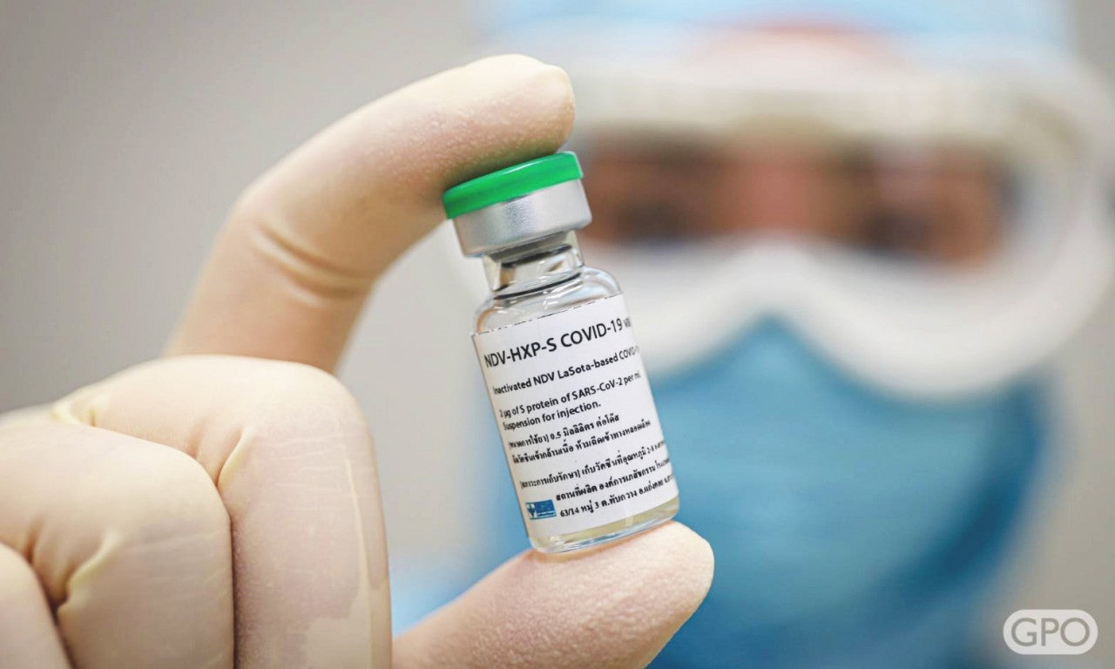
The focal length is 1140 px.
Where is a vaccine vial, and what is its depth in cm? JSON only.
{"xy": [562, 361], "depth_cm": 11.0}
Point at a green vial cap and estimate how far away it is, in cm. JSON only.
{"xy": [510, 183], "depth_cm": 11.2}
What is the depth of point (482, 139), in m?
0.120
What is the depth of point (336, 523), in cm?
11.1
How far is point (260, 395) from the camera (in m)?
0.116
